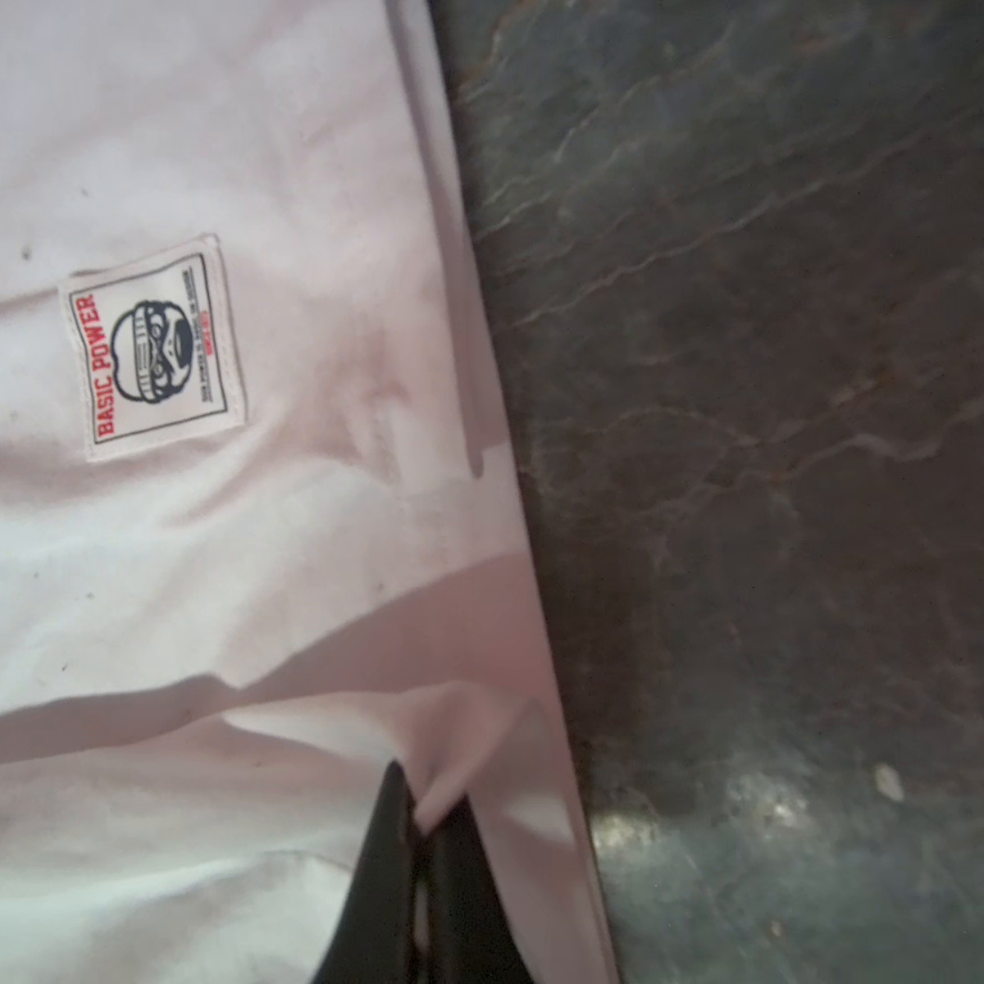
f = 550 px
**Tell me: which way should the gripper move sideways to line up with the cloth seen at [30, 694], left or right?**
left

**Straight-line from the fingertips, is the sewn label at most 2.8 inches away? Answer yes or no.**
no

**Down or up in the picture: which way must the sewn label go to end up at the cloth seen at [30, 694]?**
down

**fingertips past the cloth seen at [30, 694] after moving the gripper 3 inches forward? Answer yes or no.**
yes

